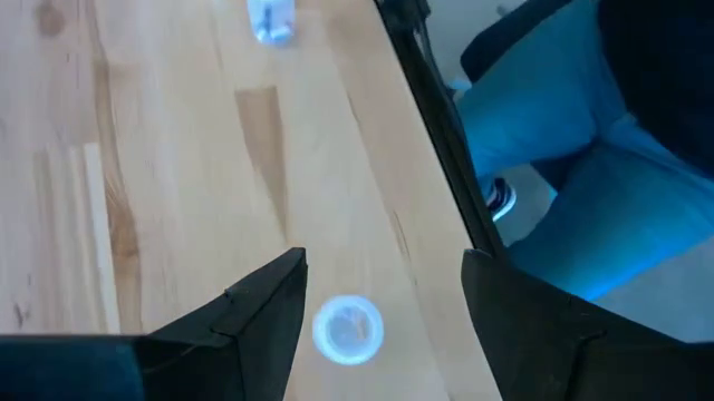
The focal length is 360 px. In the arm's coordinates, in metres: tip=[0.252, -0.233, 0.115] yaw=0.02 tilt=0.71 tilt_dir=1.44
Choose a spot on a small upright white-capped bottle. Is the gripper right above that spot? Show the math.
Small upright white-capped bottle: pixel (348, 330)
Where the gripper would land: (350, 303)
Gap right in the image: about 0.000 m
Gap up in the image: about -0.016 m
Image right, in the arm's axes = (cos(yaw), sin(yaw)) = (cos(0.02), sin(0.02)) = (1.000, 0.020)
Image up, in the arm's axes = (-sin(yaw), cos(yaw)) = (-0.020, 1.000)
Move = gap right * image right + gap up * image up = 0.000 * (1.000, 0.020) + (-0.016) * (-0.020, 1.000) = (0.000, -0.016) m
Target = tip + move = (0.252, -0.233) + (0.000, -0.016) = (0.252, -0.249) m
Length of the move = sqrt(0.000^2 + (-0.016)^2) = 0.016 m
Lined up (within 0.02 m)? 0.016 < 0.02, so yes
